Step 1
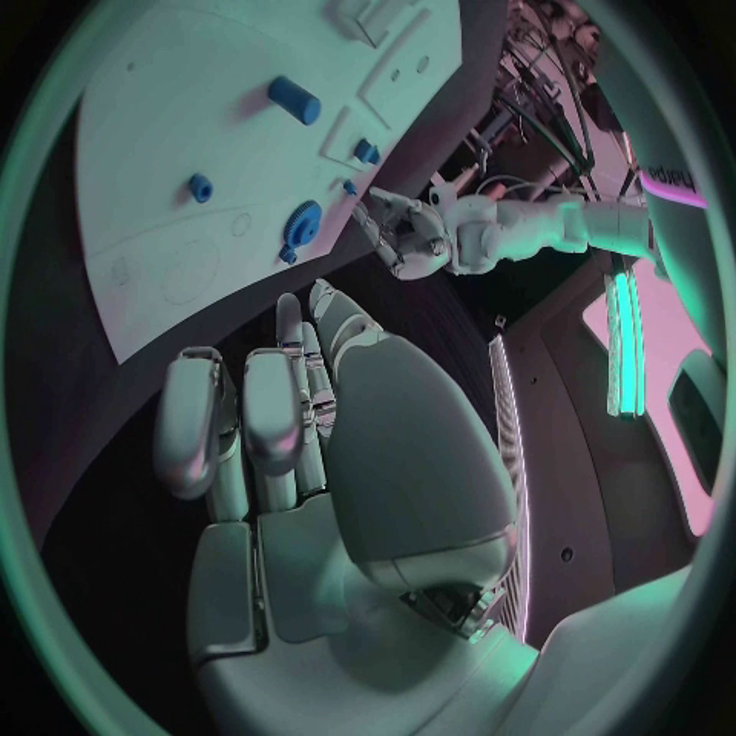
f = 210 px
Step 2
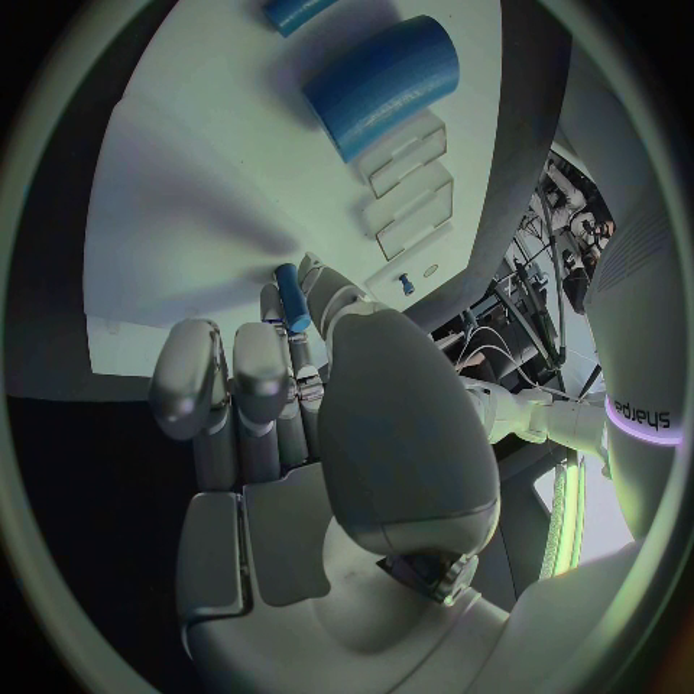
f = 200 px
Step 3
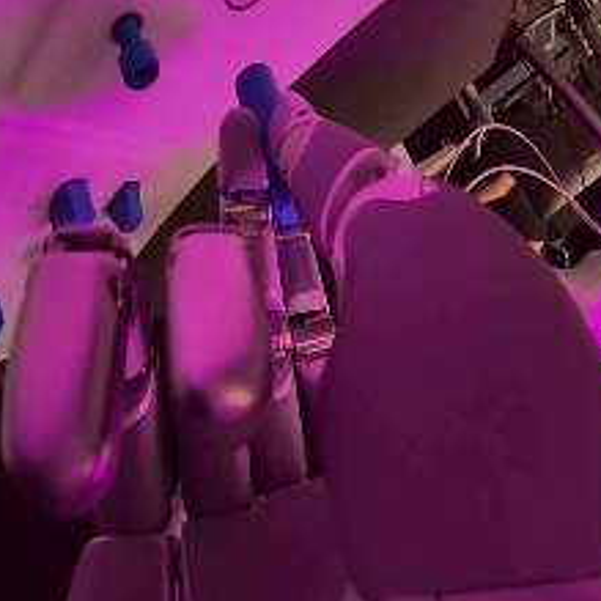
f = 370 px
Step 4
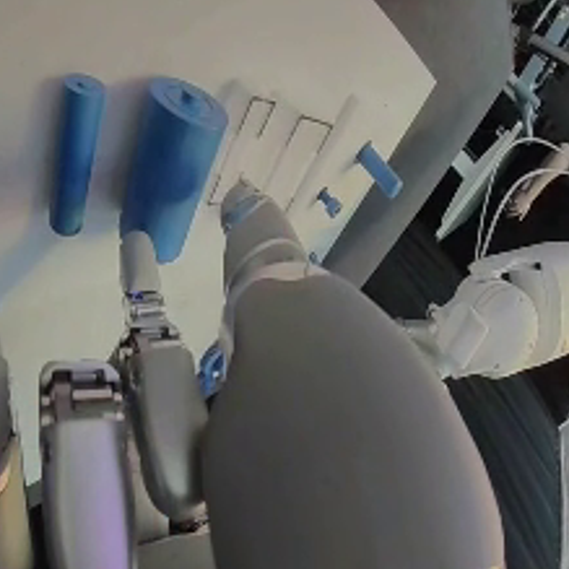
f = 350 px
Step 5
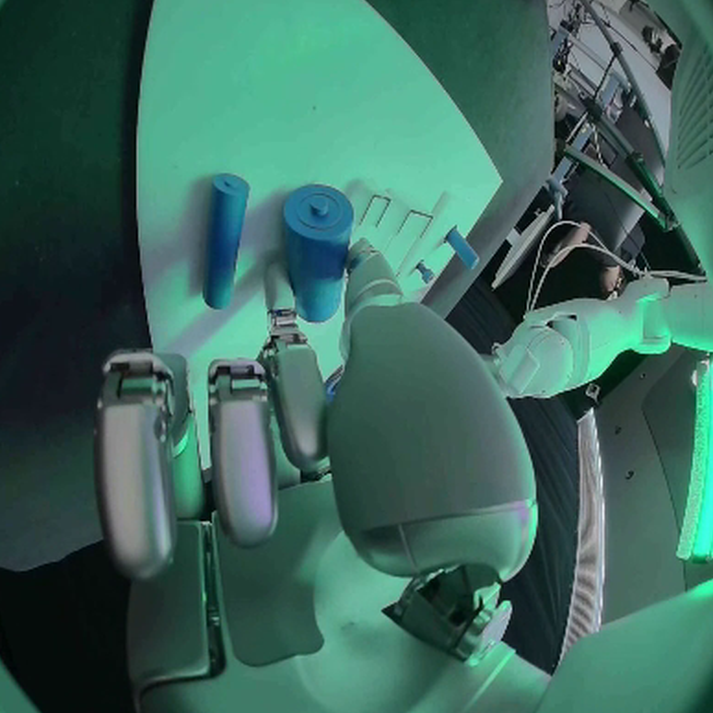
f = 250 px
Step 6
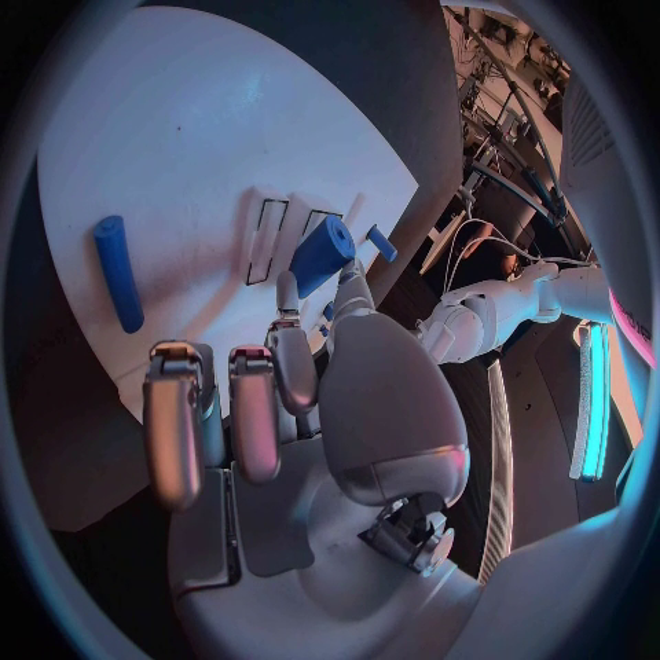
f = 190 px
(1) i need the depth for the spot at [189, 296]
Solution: 10.3 cm
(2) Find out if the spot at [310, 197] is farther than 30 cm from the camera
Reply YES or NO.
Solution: NO
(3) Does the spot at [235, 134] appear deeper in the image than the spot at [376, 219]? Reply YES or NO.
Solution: NO
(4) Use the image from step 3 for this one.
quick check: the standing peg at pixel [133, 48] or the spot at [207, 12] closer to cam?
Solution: the standing peg at pixel [133, 48]
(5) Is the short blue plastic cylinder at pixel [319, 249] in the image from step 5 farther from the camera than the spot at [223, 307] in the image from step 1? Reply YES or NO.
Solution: NO
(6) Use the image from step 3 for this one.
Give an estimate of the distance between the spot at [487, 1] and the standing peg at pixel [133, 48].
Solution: 35.2 cm
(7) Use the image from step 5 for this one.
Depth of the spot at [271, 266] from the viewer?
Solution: 12.5 cm
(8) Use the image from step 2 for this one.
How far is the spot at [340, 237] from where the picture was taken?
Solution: 14.5 cm
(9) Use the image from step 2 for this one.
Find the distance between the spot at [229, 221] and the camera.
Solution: 9.3 cm
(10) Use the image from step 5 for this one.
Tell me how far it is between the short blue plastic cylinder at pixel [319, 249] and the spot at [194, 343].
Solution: 9.0 cm
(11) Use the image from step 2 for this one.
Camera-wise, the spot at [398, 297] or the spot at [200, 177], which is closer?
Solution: the spot at [200, 177]
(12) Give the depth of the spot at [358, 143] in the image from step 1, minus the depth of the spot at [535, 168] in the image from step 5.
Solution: -16.5 cm
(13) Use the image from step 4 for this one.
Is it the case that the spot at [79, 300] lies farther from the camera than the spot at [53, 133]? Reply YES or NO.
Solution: YES
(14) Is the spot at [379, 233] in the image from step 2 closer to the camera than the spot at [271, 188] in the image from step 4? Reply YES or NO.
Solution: YES
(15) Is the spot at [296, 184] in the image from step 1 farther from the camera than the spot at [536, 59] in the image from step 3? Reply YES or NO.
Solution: NO
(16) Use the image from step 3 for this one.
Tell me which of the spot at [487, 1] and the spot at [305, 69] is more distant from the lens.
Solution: the spot at [487, 1]
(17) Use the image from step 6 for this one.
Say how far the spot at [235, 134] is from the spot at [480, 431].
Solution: 262.5 cm
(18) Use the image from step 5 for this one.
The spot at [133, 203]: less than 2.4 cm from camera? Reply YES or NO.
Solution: NO
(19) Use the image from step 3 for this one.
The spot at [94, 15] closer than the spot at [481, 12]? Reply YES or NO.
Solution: YES
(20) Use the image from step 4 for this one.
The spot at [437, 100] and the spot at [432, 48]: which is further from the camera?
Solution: the spot at [437, 100]
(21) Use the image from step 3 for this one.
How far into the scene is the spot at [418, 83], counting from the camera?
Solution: 39.8 cm
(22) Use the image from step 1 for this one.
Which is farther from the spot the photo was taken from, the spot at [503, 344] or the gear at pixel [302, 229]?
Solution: the spot at [503, 344]
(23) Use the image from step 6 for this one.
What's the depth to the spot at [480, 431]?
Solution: 158.0 cm
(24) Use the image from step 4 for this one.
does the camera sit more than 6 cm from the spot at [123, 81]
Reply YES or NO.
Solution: YES
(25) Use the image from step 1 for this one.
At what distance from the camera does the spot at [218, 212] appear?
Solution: 13.0 cm
